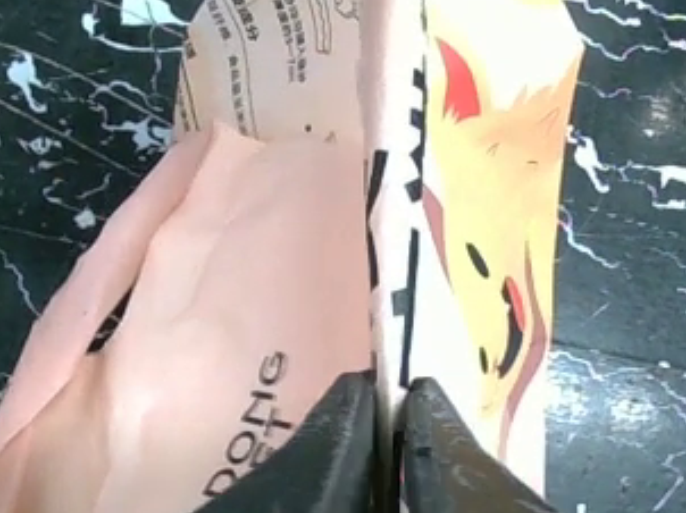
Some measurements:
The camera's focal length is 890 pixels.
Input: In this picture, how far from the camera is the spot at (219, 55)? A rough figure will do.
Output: The depth is 24 centimeters.
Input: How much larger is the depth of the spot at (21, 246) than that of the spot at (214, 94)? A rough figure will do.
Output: Something like 6 centimeters.
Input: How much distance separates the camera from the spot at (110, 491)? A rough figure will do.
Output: Approximately 19 centimeters.
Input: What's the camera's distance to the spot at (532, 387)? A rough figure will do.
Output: It's 24 centimeters away.
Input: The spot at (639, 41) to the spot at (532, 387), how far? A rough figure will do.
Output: I'd say 19 centimeters.
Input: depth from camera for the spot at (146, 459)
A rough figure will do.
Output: The depth is 19 centimeters.
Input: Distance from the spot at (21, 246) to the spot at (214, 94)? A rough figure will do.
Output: The distance is about 11 centimeters.
